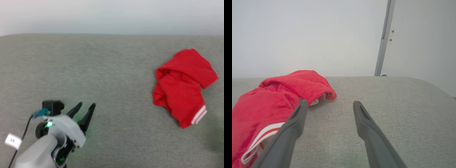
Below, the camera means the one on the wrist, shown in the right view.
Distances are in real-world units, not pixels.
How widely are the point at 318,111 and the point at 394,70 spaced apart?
51.0 cm

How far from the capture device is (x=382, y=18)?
472 mm

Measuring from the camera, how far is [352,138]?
0.198m

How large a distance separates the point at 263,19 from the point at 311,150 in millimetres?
497

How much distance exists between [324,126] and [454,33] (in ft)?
2.391

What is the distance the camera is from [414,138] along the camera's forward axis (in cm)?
20.9

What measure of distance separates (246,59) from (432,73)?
3.068 ft

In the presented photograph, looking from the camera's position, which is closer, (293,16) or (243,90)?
(243,90)

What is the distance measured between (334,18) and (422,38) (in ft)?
1.353

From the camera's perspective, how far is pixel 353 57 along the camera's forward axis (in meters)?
0.531

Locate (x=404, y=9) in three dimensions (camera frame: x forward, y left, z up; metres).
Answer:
(0.492, -0.245, 0.302)

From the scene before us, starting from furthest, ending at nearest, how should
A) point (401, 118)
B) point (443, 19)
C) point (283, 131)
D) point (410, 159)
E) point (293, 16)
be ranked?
1. point (443, 19)
2. point (293, 16)
3. point (401, 118)
4. point (410, 159)
5. point (283, 131)

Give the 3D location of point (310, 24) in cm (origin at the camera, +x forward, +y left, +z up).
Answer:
(43.7, 13.2, 23.6)

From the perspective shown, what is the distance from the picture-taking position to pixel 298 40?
45.9cm

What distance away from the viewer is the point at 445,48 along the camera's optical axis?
60.7 centimetres

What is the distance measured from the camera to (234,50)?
1.427 feet

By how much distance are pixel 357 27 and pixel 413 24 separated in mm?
251

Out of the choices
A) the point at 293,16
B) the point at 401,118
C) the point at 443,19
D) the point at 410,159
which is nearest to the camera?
the point at 410,159

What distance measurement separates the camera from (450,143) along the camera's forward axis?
0.207m

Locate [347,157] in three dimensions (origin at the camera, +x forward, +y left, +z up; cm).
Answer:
(17.3, -0.5, -10.9)

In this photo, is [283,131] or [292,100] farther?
[292,100]

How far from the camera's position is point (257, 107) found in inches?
6.02

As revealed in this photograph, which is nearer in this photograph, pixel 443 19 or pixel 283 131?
pixel 283 131
